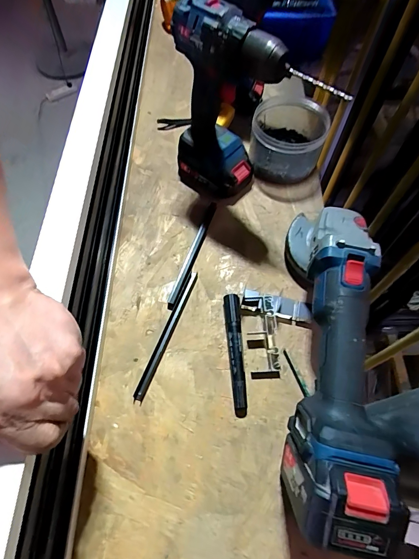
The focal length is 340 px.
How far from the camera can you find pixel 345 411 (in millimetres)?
302

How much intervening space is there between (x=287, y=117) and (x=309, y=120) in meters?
0.04

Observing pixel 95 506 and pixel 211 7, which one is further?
pixel 211 7

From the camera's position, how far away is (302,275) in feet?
1.49

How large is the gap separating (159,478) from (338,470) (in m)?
0.19

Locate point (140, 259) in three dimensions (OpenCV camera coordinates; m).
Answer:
(-0.099, -0.028, 0.482)

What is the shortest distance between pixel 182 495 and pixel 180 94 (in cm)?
66.9

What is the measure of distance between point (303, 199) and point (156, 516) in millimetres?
466

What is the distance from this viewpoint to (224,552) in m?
0.32

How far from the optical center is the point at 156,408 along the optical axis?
1.264 ft

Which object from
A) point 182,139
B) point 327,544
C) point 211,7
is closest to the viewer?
point 327,544

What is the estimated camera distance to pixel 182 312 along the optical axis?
1.454 feet

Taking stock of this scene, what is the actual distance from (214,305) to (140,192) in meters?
0.23

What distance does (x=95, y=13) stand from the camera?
3.705ft

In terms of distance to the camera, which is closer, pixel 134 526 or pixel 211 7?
pixel 134 526

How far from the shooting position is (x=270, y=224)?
51.2cm

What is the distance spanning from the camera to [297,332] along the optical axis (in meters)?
0.43

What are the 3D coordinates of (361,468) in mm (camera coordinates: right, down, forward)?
(118, 147, 258)

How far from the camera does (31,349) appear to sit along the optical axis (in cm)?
24.1

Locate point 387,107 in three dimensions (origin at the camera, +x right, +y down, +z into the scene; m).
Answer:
(0.654, -0.630, 1.270)

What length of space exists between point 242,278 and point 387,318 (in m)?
0.86

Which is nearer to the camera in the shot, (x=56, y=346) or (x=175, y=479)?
(x=56, y=346)

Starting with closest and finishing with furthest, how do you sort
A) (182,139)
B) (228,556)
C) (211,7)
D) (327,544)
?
(327,544) → (228,556) → (211,7) → (182,139)
